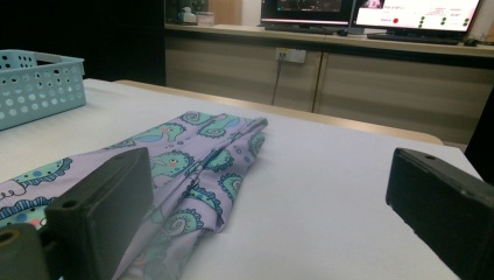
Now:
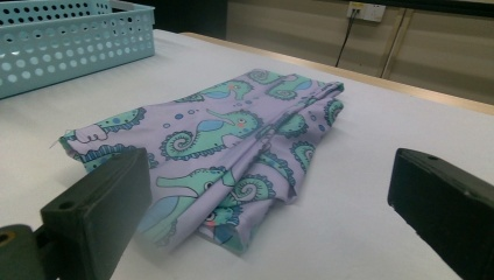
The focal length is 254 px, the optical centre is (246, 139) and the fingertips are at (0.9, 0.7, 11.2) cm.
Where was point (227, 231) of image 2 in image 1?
[157, 267]
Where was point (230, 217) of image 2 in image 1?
[158, 253]
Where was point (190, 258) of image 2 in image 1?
out of view
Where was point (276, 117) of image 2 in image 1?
[205, 154]
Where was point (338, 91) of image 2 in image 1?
[262, 126]
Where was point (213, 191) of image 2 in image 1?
[142, 230]
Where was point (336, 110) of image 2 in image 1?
[258, 142]
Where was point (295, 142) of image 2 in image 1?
[223, 175]
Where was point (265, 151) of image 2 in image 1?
[194, 186]
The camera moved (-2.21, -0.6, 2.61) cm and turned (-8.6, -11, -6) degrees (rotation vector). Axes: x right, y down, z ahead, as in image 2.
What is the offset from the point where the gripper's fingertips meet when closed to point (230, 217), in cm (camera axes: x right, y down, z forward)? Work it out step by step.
Same point in image 1: (158, 253)
Lens distortion: small
With the camera's turn undone = (158, 253) rotated by (8.6, 11, 6) degrees = (204, 199)
Disparity in x = 204 - 230 = -26 px
Pixels from centre = 204 - 246 = -42 px
Depth = (focal length × move right - pixels from centre × move ahead) / disparity = (254 × (-2.21) - (-42) × 2.61) / (-26) = (-561.34 - (-109.62)) / (-26) = -451.72 / (-26) = 17.4 cm
Right of the camera = (x - centre x) × depth / focal length = (230 - 246) × 17.4 / 254 = -1.1 cm
Down from the camera = (y - centre y) × depth / focal length = (217 - 139) × 17.4 / 254 = 5.3 cm
Offset = (right, down, depth) - fingertips = (-1.1, 5.3, 17.4) - (0.9, 0.7, 11.2) = (-2.0, 4.6, 6.2) cm
Would the fingertips close on that exact spot? no
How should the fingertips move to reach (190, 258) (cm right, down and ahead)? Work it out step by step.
Same point in image 1: out of view, so can't triangulate
Estimated depth ≈ 16.8 cm
Right of the camera = (x - centre x) × depth / focal length = (190 - 246) × 16.8 / 254 = -3.7 cm
Down from the camera = (y - centre y) × depth / focal length = (258 - 139) × 16.8 / 254 = 7.9 cm
Offset = (right, down, depth) - fingertips = (-3.7, 7.9, 16.8) - (0.9, 0.7, 11.2) = (-4.6, 7.2, 5.6) cm
Would the fingertips close on that exact spot? no
